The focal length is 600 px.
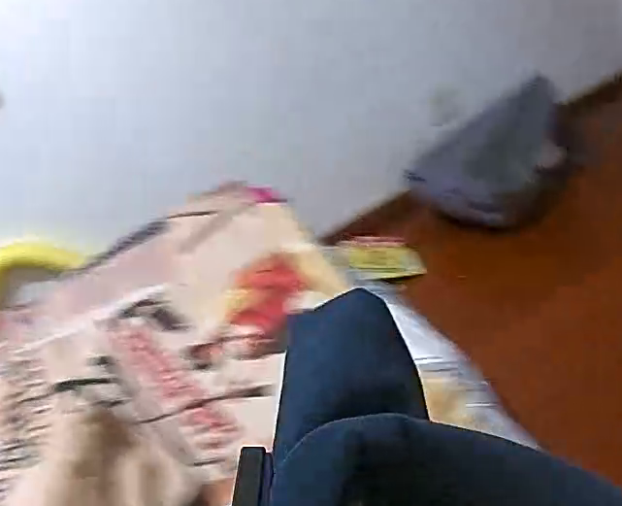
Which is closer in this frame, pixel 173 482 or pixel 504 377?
pixel 173 482

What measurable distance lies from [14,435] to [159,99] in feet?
3.17

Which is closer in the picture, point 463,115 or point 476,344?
point 476,344

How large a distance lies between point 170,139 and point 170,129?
0.03 metres

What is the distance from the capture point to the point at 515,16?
157.4 cm

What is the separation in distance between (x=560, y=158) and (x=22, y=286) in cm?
141.2

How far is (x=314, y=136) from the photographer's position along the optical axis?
1549mm

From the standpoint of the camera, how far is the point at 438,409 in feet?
1.35

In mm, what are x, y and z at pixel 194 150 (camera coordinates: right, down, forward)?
(-287, -260, 1465)

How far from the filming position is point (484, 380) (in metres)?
1.08

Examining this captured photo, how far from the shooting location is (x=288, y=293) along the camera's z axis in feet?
2.21

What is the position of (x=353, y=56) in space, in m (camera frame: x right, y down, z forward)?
(0.112, -0.508, 1.493)

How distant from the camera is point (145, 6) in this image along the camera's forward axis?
50.67 inches

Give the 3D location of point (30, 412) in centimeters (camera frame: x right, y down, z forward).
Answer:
(-33.3, 18.2, 63.7)

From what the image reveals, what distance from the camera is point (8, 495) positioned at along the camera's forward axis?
0.51 metres

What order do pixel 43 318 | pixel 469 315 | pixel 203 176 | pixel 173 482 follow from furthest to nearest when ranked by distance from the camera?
pixel 203 176, pixel 469 315, pixel 43 318, pixel 173 482

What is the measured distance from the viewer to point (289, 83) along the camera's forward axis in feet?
4.83

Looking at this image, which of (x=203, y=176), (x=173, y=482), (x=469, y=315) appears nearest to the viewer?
(x=173, y=482)

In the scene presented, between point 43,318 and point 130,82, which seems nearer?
point 43,318

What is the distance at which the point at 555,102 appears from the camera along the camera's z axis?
1.40m

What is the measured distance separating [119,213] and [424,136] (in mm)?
847

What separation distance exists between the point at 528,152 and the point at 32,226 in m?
1.23

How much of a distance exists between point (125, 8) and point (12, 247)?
0.66 metres
